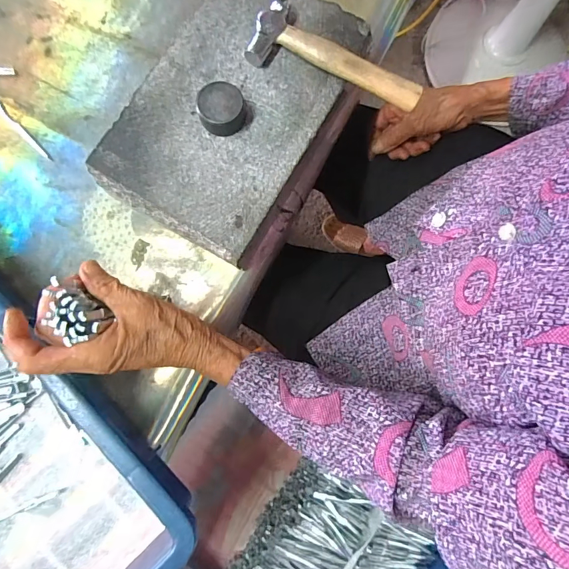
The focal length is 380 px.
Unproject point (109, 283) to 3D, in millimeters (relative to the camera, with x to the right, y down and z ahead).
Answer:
(-126, -1, 285)

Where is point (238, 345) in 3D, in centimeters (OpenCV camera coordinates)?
(-3.6, 4.8, 30.9)

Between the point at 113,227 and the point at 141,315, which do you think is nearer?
the point at 141,315

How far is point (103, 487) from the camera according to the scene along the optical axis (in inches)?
13.37

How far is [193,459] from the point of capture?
61.2cm

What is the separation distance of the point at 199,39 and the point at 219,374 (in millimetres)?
293

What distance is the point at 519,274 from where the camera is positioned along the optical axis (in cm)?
23.1

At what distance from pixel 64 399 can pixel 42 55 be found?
14.21 inches

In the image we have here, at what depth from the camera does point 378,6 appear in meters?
0.419

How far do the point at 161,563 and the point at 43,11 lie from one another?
53.5 centimetres

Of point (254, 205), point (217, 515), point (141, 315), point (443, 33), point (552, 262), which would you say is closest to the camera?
point (552, 262)

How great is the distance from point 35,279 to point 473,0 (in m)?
1.280

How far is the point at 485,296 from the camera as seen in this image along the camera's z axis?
0.249 metres

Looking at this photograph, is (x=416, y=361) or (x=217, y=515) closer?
(x=416, y=361)

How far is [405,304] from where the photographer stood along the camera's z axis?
1.076 feet

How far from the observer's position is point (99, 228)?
15.01 inches

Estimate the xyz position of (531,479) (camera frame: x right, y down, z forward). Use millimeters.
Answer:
(121, 95, 186)

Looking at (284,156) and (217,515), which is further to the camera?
(217,515)

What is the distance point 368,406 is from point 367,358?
11.2 cm

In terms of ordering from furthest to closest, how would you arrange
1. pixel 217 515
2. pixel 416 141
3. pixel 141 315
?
pixel 217 515
pixel 416 141
pixel 141 315

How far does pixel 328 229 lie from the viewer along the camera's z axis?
3.058 feet

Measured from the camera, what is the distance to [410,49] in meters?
0.999

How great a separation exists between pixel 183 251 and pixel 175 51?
0.178 meters
